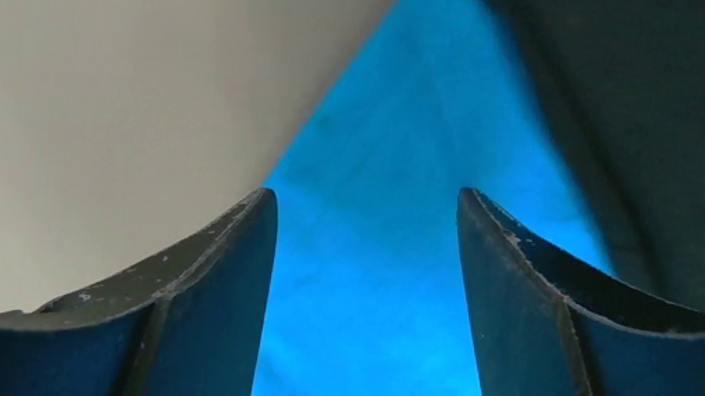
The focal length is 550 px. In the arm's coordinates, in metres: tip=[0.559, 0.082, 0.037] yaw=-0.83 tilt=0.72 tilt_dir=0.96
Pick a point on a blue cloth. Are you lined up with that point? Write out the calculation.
Blue cloth: at (366, 371)
Where the gripper would land if it went straight down: (371, 191)
Gap right in the image ≈ -0.002 m
Gap up in the image ≈ -0.060 m
Image right, in the arm's axes = (cos(yaw), sin(yaw)) = (cos(-0.83), sin(-0.83)) = (0.675, -0.738)
Image up, in the arm's axes = (-sin(yaw), cos(yaw)) = (0.738, 0.675)
Move = gap right × image right + gap up × image up = -0.002 × (0.675, -0.738) + (-0.060) × (0.738, 0.675) = (-0.046, -0.039) m
Goal = tip + move = (0.559, 0.082) + (-0.046, -0.039) = (0.513, 0.043) m
Length of the move = √((-0.046)² + (-0.039)²) = 0.060 m
Lined up (within 0.02 m)? 0.060 ≥ 0.02, so no
